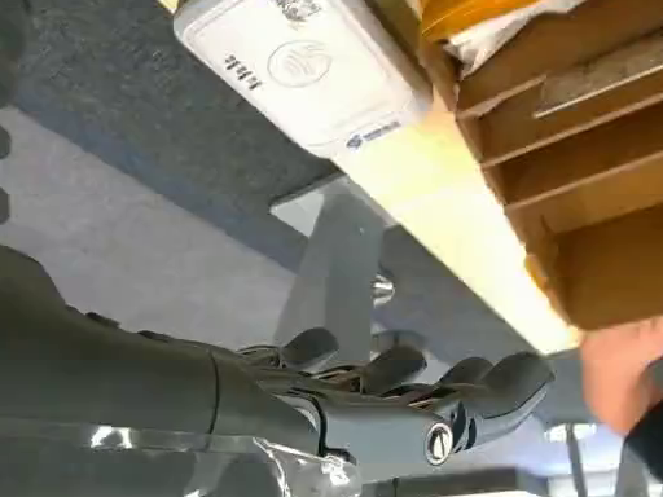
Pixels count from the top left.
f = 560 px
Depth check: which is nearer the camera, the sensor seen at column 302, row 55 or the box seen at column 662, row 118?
the box
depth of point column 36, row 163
approx. 170 centimetres
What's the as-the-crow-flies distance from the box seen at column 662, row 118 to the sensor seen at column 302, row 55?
approx. 17 centimetres
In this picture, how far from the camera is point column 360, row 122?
approx. 31 centimetres
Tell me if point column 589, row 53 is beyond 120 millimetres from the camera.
yes
